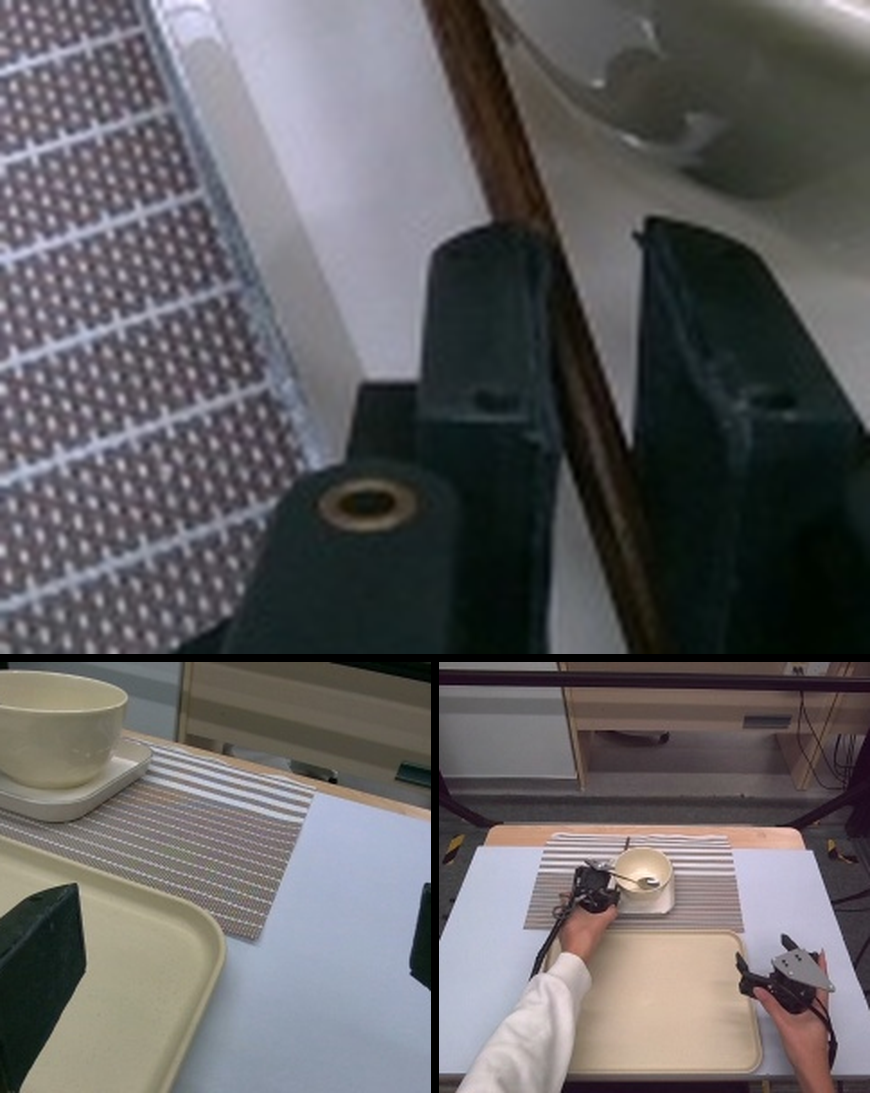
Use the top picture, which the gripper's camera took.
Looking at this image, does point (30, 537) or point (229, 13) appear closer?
point (30, 537)

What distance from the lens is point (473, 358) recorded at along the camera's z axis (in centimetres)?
8.0

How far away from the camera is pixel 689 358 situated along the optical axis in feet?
0.266

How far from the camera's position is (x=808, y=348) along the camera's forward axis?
79 millimetres

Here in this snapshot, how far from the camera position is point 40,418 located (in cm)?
12.8

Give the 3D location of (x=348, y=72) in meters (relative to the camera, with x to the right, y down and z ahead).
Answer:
(-0.011, -0.031, 0.143)

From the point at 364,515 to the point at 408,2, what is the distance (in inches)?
3.67

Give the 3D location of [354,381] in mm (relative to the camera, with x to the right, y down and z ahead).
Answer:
(-9, 6, 126)

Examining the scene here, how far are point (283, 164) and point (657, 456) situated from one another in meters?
0.067

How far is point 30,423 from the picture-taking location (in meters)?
0.127

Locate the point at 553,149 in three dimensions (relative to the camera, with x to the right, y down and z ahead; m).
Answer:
(0.014, -0.021, 0.137)

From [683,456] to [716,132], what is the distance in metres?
0.025

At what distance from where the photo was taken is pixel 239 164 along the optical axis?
0.137m

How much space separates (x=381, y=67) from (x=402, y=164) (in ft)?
0.047

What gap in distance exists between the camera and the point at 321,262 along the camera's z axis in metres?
0.132

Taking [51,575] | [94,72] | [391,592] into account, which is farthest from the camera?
[94,72]

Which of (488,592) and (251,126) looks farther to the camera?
(251,126)

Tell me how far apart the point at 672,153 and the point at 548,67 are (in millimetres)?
24

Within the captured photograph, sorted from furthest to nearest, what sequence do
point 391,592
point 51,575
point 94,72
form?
point 94,72 > point 51,575 > point 391,592

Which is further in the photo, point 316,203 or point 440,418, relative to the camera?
point 316,203

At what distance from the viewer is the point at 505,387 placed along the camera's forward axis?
0.253 ft

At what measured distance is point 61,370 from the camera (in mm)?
130
